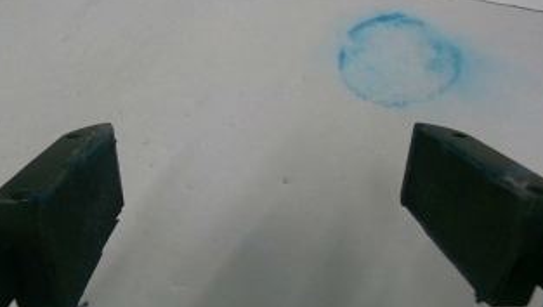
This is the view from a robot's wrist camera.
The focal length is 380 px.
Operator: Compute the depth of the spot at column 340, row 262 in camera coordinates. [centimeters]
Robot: 11.9 cm
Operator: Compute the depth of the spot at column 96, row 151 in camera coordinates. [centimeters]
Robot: 8.5 cm
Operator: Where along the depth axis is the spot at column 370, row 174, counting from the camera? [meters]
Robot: 0.133 m
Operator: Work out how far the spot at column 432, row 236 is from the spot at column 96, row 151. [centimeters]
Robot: 8.3 cm
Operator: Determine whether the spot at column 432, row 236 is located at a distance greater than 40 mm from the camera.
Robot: Yes
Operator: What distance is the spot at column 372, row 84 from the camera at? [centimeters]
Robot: 15.2 cm
